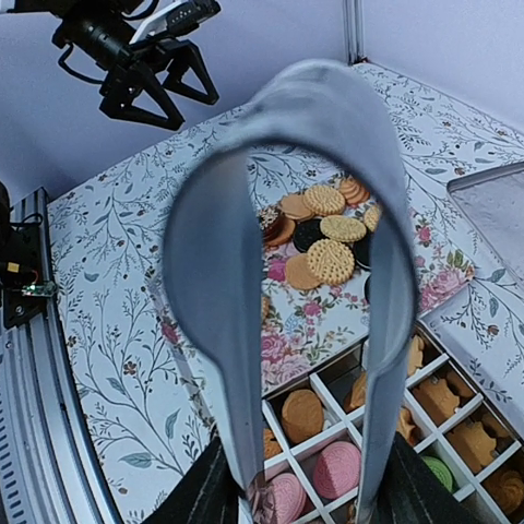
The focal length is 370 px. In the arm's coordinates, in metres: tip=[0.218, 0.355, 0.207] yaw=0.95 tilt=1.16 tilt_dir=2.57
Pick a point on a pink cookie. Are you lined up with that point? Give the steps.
Pink cookie: pixel (337, 469)
Spot straight below the gripper: (333, 494)
Gap right in the picture ≈ 0.003 m
Gap up in the picture ≈ 0.016 m
Picture right, in the arm's axes = (cos(yaw), sin(yaw)) = (cos(0.95), sin(0.95)) = (0.582, 0.813)
Picture up, in the arm's axes = (-sin(yaw), cos(yaw)) = (-0.813, 0.582)
Move = gap right × picture right + gap up × picture up = 0.003 × (0.582, 0.813) + 0.016 × (-0.813, 0.582) = (-0.011, 0.012) m
New position = tip + move = (0.218, 0.355) + (-0.011, 0.012) = (0.207, 0.367) m
Length of the move = √((-0.011)² + 0.012²) = 0.016 m
Lined up (within 0.02 m)? 0.016 < 0.02, so yes
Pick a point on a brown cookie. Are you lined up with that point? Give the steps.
Brown cookie: pixel (298, 277)
Spot straight below the gripper: (333, 494)
Gap right in the picture ≈ -0.026 m
Gap up in the picture ≈ 0.204 m
Picture right, in the arm's axes = (cos(yaw), sin(yaw)) = (cos(0.95), sin(0.95)) = (0.582, 0.813)
Picture up, in the arm's axes = (-sin(yaw), cos(yaw)) = (-0.813, 0.582)
Move = gap right × picture right + gap up × picture up = -0.026 × (0.582, 0.813) + 0.204 × (-0.813, 0.582) = (-0.181, 0.098) m
New position = tip + move = (0.218, 0.355) + (-0.181, 0.098) = (0.037, 0.453) m
Length of the move = √((-0.181)² + 0.098²) = 0.206 m
Lined up (within 0.02 m)? 0.206 ≥ 0.02, so no
